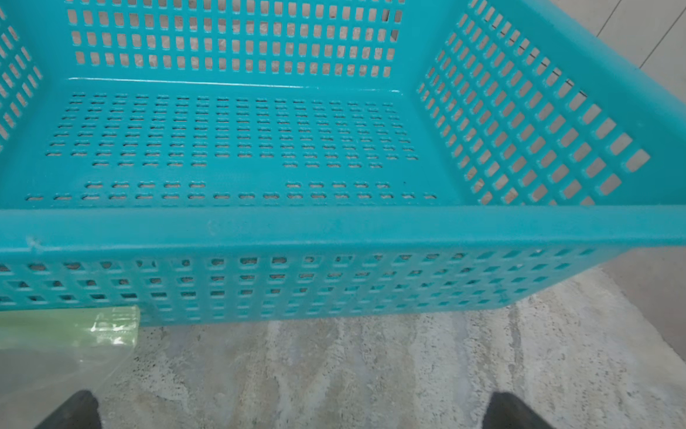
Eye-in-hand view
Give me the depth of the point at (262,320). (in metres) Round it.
0.19 metres

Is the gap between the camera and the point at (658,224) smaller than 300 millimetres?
Yes

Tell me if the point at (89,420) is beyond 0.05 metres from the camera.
Yes

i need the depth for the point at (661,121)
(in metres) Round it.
0.18 metres

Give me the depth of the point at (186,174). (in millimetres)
243 millimetres

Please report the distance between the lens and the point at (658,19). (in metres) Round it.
0.27 metres

